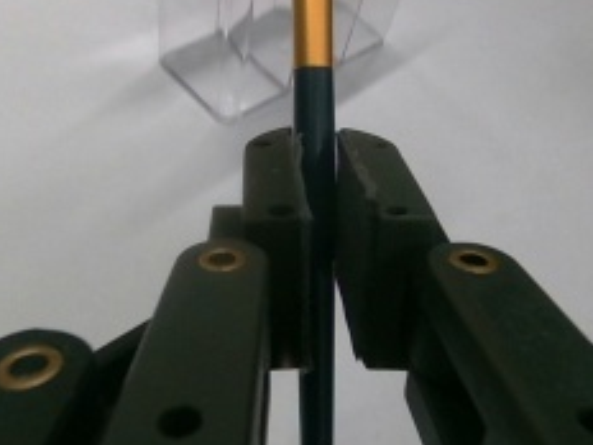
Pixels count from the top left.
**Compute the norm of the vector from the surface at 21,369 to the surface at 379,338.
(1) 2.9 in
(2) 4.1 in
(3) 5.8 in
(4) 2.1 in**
(4) 2.1 in

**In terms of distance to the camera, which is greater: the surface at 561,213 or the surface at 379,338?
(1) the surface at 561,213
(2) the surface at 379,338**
(1) the surface at 561,213

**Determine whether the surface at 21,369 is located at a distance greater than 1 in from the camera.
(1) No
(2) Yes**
(2) Yes

